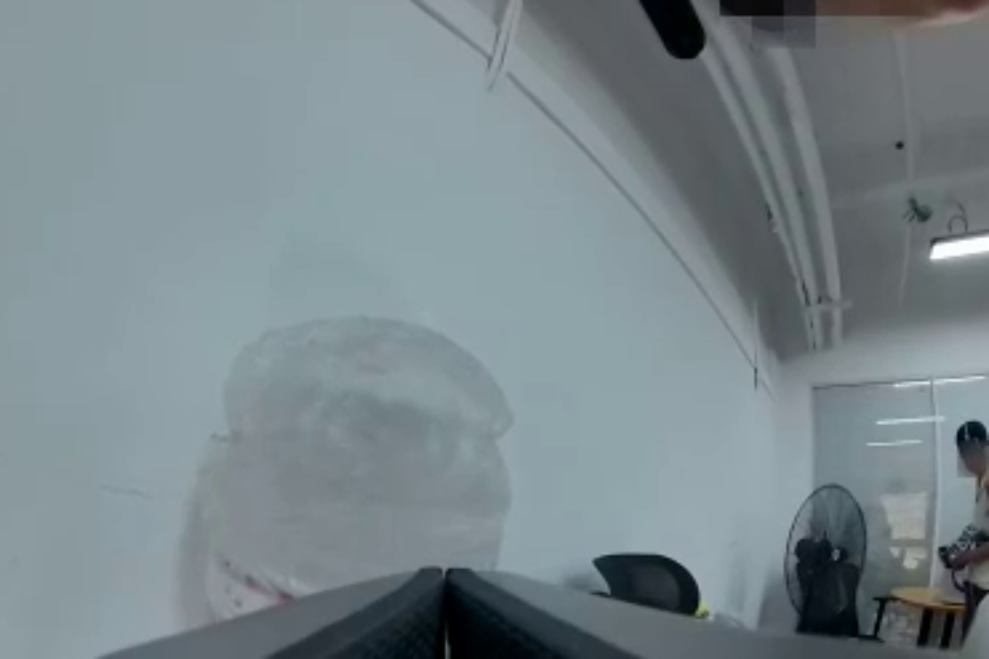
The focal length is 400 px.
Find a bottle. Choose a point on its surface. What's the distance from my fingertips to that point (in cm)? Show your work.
Where the fingertips would meet: pixel (468, 560), depth ≈ 11.0 cm
Bottle: pixel (361, 460), depth ≈ 25.4 cm
Forward = object depth − fingertip depth = 25.4 − 11.0 = 14.4 cm
Right of the fingertips ≈ -6.0 cm
Down from the fingertips ≈ 0.1 cm
Straight-line distance = √(forward² + right² + down²) = √(14.4² + (-6.0)² + 0.1²) = 15.6 cm
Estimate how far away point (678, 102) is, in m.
1.574
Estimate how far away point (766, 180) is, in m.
1.389
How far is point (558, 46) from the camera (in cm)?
94.4
